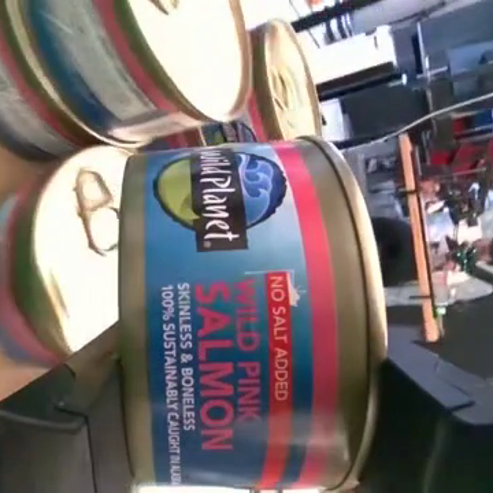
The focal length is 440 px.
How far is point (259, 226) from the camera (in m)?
0.08
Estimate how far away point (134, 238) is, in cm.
8.2
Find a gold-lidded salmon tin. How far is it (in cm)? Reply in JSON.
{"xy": [282, 102], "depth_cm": 22.5}
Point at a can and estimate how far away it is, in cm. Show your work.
Position in the image: (252, 299)
Edge pixels: (121, 317), (384, 310)
Size in the image = sqrt((384 - 121)^2 + (317 - 310)^2) = 263 px
Actual size ≈ 4.6 cm
Depth = focal length * actual size / size in the image = 440 * 4.6 / 263 = 7.7 cm
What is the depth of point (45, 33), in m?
0.13
